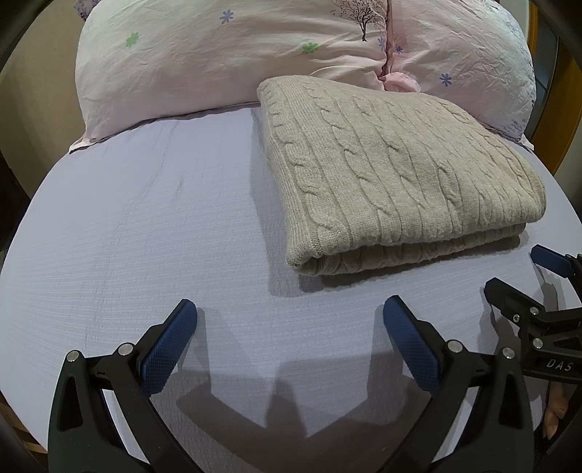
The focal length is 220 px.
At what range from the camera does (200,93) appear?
24.9 cm

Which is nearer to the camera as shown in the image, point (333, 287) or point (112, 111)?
point (333, 287)

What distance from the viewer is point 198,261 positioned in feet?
0.54

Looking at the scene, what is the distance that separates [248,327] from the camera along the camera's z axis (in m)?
0.14

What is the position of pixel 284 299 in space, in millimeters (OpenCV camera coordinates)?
(0, 39, 154)

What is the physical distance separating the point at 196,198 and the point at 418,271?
20.7 cm

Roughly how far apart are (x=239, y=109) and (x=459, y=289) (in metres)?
0.34

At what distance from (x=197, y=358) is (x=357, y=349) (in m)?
0.11

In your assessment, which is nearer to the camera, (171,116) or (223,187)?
(223,187)

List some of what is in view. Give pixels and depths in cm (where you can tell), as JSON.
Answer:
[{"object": "lavender bed sheet", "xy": [146, 226], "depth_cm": 18.1}, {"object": "beige cable-knit sweater", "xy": [393, 175]}]

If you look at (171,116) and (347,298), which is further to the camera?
(171,116)

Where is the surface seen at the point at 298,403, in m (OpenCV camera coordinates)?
(0.008, 0.102, 0.117)

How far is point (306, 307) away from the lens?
0.495ft

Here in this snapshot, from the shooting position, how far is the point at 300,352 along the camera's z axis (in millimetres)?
135

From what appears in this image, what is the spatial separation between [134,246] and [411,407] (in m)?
0.26

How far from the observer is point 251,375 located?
12.7cm

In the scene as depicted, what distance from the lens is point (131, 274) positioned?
158 mm

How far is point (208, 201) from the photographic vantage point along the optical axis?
193 millimetres
